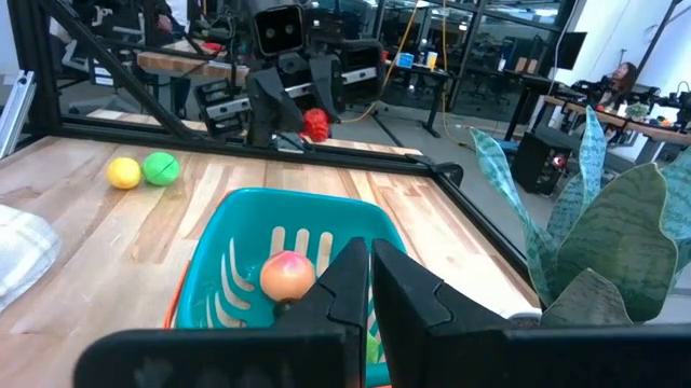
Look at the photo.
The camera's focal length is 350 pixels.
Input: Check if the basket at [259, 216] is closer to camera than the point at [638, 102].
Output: yes
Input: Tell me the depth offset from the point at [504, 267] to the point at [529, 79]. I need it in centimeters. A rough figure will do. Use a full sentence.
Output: Compared with the point at [504, 267], the point at [529, 79] is farther from the lens by 291 centimetres.
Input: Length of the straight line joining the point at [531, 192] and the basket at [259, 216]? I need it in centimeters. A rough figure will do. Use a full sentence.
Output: In the real scene, the point at [531, 192] and the basket at [259, 216] are separated by 310 centimetres, point to point.
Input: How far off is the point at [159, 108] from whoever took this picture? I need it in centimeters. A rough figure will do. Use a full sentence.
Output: The distance between the lens and the point at [159, 108] is 75 centimetres.
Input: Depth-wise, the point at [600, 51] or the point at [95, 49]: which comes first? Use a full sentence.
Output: In the comparison between the point at [600, 51] and the point at [95, 49], the closer to the camera is the point at [95, 49].
